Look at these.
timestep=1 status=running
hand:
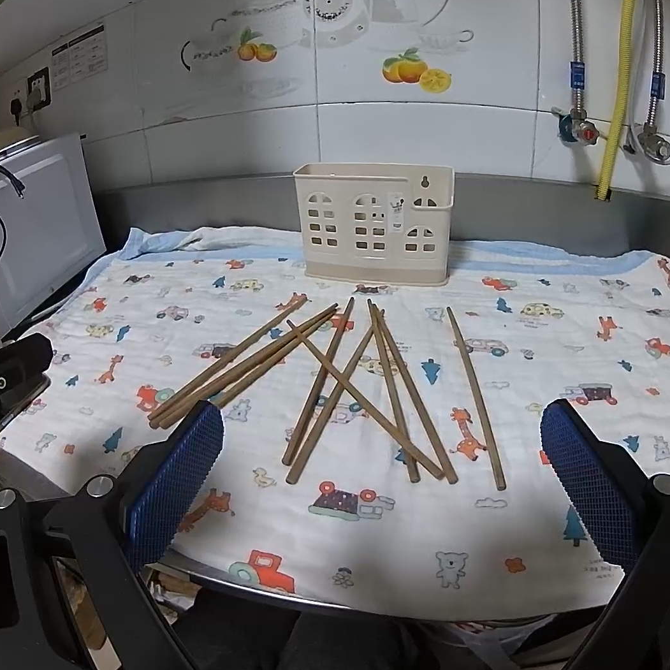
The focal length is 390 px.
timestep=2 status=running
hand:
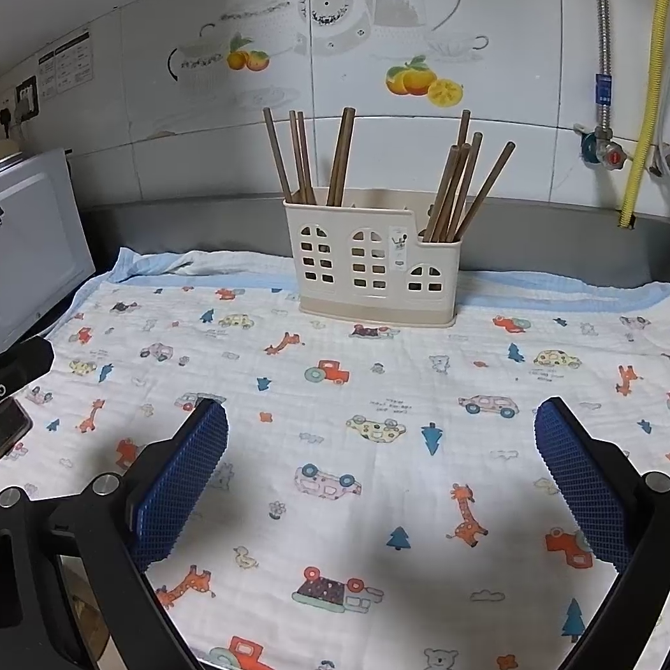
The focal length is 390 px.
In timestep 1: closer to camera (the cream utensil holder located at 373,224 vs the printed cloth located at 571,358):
The printed cloth.
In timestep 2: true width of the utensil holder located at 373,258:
189 mm.
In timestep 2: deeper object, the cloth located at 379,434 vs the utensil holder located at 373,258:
The utensil holder.
